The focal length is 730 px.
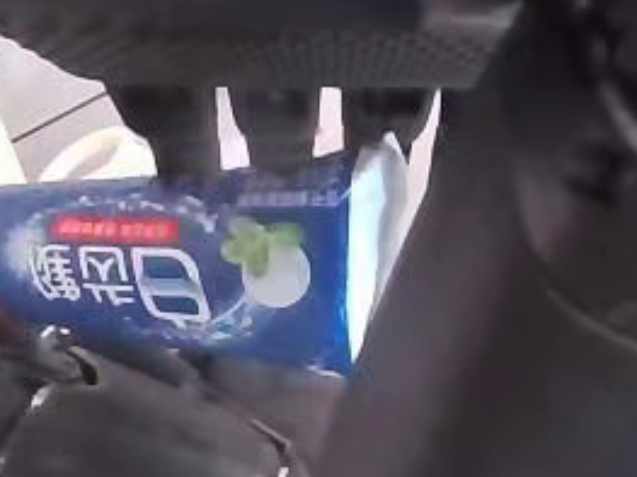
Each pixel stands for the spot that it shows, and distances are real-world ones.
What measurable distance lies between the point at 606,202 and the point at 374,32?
0.031 metres

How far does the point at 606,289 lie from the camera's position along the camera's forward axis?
78mm

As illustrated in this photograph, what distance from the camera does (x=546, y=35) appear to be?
0.261ft

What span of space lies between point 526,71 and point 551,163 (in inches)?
0.42

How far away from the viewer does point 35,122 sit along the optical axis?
2.707 feet

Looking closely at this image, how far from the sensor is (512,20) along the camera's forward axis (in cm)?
8.5

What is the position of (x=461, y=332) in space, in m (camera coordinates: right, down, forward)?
(0.018, 0.012, 0.088)

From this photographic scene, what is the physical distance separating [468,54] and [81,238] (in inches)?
3.38

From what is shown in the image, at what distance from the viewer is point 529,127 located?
81 mm

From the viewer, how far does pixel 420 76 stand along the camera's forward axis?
10.5 centimetres

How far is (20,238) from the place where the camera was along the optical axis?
6.08 inches

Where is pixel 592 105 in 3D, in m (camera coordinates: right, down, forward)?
(0.029, -0.014, 0.076)

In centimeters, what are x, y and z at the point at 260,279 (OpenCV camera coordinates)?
(-1.0, 0.8, 13.4)

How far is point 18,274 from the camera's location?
6.11 inches

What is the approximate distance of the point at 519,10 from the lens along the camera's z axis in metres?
0.083

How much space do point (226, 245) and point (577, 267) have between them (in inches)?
2.83
